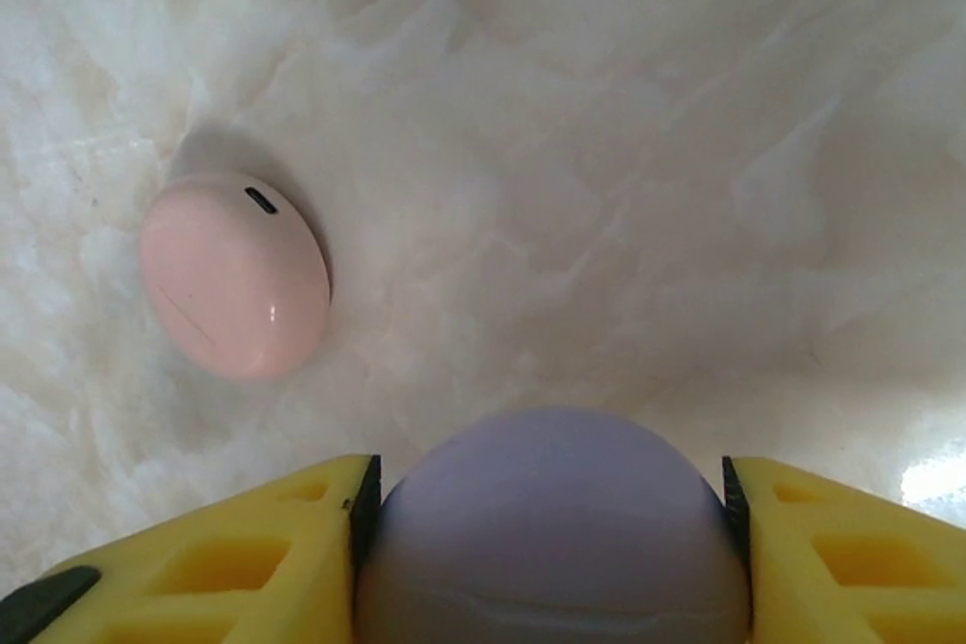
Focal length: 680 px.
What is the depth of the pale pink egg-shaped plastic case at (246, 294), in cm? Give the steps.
Real size ~ 4.8 cm
Edge pixels: (187, 177), (285, 372)
Size in the image = sqrt((285 - 187)**2 + (372 - 177)**2) = 218 px
Distance = focal length * real size / size in the image = 680 * 4.8 / 218 = 15.0 cm
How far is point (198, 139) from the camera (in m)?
0.162
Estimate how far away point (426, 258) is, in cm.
13.9
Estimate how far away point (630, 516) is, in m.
0.078
